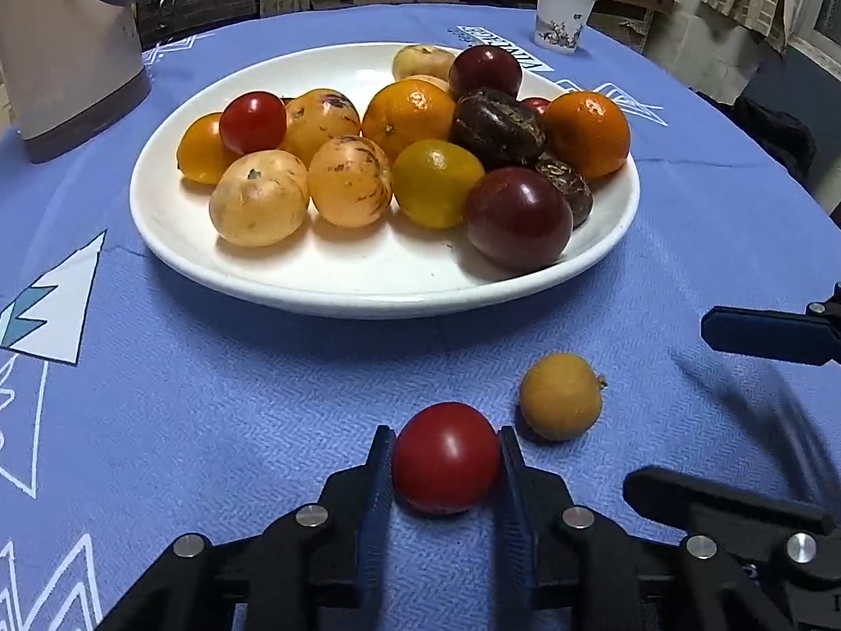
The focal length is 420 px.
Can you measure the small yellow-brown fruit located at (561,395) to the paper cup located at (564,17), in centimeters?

45.9 centimeters.

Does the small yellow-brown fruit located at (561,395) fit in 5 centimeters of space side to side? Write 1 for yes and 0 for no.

1

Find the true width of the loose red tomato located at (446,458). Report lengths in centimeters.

2.9 centimeters.

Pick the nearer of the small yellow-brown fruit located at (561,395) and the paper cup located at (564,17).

The small yellow-brown fruit.

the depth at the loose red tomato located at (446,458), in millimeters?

102 millimeters.

